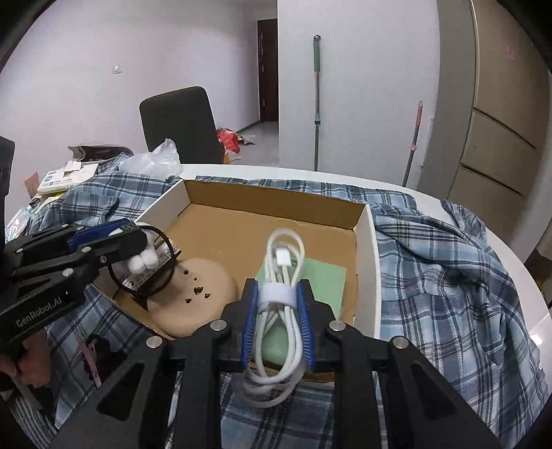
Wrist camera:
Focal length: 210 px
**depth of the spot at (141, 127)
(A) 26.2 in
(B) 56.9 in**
B

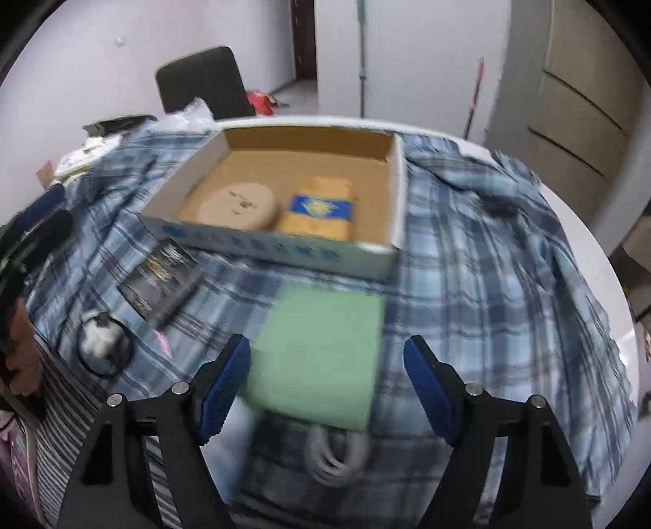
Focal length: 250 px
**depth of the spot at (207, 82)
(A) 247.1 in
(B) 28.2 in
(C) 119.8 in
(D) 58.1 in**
B

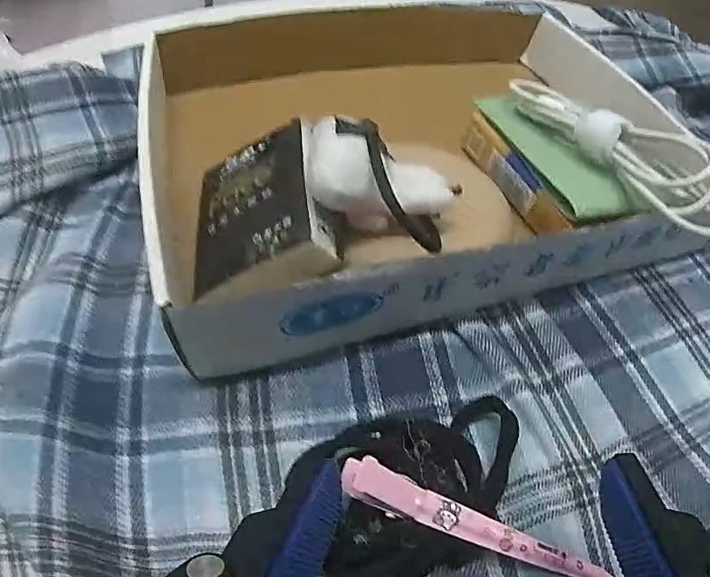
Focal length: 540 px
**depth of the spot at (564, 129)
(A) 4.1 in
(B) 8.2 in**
B

